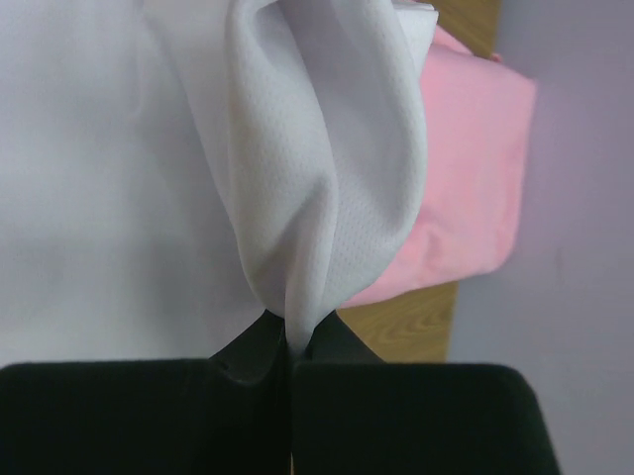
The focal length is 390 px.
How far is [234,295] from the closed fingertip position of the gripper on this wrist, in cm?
7.0

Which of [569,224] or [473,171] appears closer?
[473,171]

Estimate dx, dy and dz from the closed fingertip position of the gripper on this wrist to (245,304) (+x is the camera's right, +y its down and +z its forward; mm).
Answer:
(-34, 15, 60)

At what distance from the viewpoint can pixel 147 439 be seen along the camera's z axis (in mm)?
30

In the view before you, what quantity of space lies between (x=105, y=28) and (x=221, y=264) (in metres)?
0.113

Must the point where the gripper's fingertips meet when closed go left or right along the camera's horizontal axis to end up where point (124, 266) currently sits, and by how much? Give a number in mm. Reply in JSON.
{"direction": "left", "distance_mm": 82}

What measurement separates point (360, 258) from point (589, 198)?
33.8 centimetres

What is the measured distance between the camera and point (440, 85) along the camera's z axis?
27.0 cm

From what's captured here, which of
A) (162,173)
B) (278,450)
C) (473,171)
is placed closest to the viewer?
(278,450)

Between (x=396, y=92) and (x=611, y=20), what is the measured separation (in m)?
0.363

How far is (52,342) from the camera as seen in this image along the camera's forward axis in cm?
16.1

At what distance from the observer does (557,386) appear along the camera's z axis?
0.369m

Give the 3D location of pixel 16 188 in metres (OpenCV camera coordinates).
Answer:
(-0.114, -0.019, 0.145)

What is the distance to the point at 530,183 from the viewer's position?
0.377m

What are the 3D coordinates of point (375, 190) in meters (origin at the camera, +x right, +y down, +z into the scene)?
(0.014, -0.012, 0.096)

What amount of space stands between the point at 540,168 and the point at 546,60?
100mm

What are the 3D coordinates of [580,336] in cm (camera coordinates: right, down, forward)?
(23.9, 9.0, 35.3)

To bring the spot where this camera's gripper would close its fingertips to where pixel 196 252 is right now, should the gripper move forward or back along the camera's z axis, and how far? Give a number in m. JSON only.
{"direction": "forward", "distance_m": 0.044}

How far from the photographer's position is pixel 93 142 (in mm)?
159

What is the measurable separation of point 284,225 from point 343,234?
1.5 centimetres

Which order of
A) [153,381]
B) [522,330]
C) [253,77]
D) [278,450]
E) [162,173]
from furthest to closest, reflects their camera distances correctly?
[522,330], [162,173], [253,77], [278,450], [153,381]

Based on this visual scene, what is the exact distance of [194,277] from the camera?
195mm

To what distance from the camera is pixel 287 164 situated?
0.089 metres

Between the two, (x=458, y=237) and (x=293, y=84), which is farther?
(x=458, y=237)

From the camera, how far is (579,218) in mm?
350

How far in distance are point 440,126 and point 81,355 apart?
0.845 feet

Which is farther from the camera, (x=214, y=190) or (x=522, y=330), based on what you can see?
(x=522, y=330)
